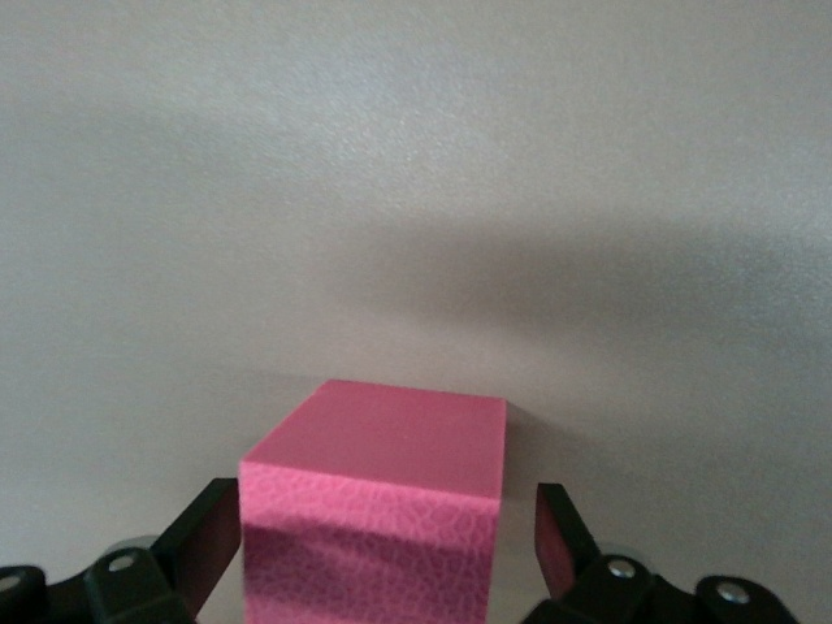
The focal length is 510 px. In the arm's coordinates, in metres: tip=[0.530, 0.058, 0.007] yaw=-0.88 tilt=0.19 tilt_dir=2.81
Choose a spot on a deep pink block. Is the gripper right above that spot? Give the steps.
Deep pink block: at (371, 490)
Going straight down, the gripper lands at: (388, 508)
Error right in the picture ~ 0.008 m, after correcting for the viewing angle (in raw pixels, the point is left of the landing spot)
Error up in the picture ~ 0.033 m
Picture right, in the arm's axes = (cos(yaw), sin(yaw)) = (cos(-0.88), sin(-0.88)) = (0.637, -0.771)
Picture up, in the arm's axes = (-sin(yaw), cos(yaw)) = (0.771, 0.637)
Move = error right * picture right + error up * picture up = 0.008 * (0.637, -0.771) + 0.033 * (0.771, 0.637) = (0.031, 0.015) m
New position = tip + move = (0.530, 0.058) + (0.031, 0.015) = (0.561, 0.073) m
Distance to move = sqrt(0.031**2 + 0.015**2) = 0.034 m
Lined up (within 0.02 m)? 0.034 >= 0.02, so no
